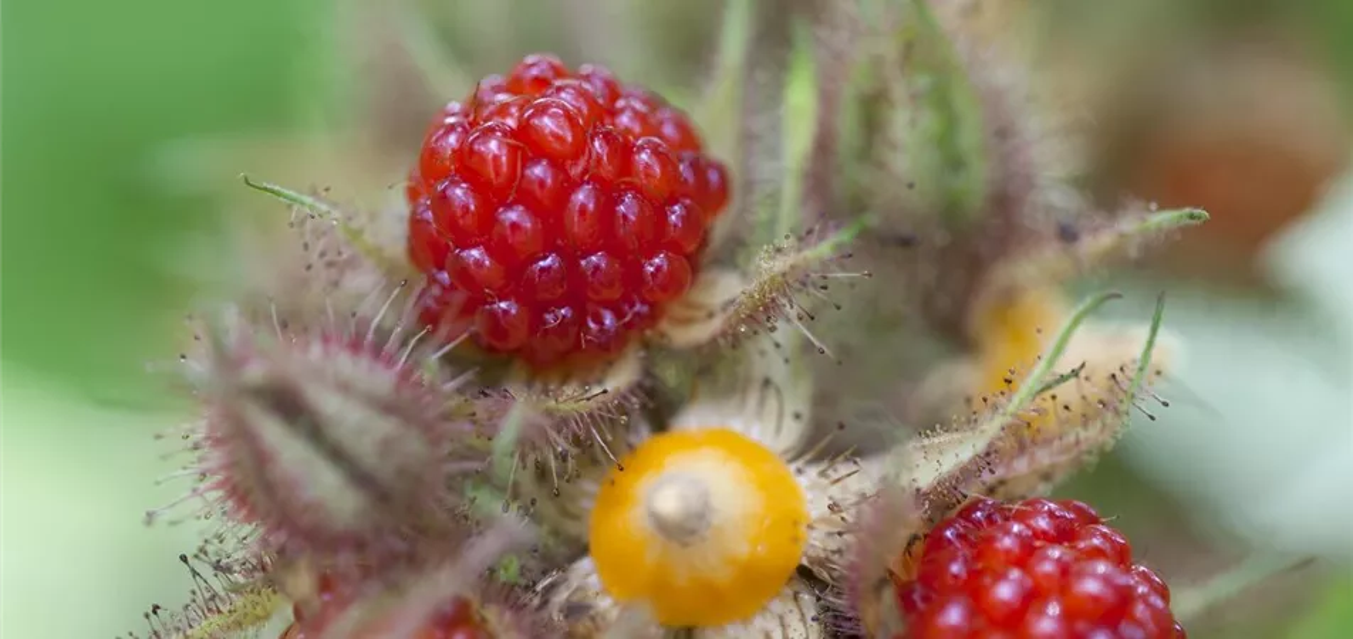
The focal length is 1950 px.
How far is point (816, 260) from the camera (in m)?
0.075
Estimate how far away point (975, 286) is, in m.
0.091
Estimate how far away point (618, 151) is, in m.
0.074
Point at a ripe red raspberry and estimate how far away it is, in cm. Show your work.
Position in the image: (557, 212)
Edge pixels: (424, 271), (699, 146)
Size in the image = √((699 - 424)² + (271 - 146)²) = 302 px
True size ≈ 1.1 cm
Depth = focal length · true size / size in the image = 1950 · 1.1 / 302 = 7.1 cm
